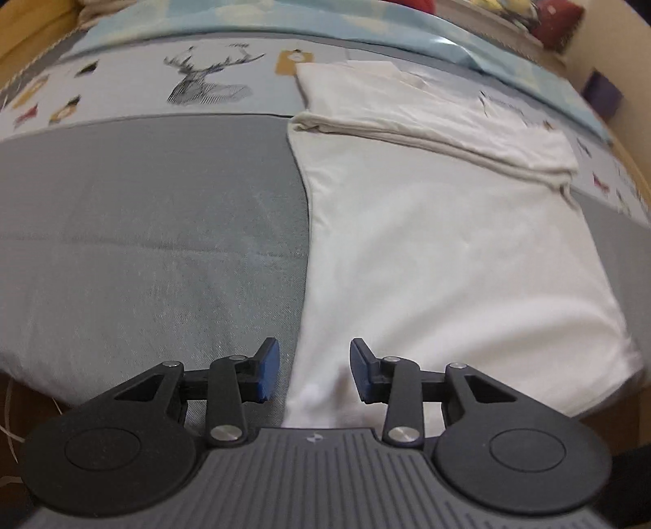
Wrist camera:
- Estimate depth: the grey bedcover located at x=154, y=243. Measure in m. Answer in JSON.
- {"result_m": 0.236}
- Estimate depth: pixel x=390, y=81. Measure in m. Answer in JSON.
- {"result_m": 0.400}
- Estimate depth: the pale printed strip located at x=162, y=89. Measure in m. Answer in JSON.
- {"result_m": 0.355}
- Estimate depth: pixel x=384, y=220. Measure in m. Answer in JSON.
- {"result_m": 0.280}
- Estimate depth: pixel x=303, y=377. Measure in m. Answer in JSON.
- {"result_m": 0.202}
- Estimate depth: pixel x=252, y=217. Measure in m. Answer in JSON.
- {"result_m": 0.265}
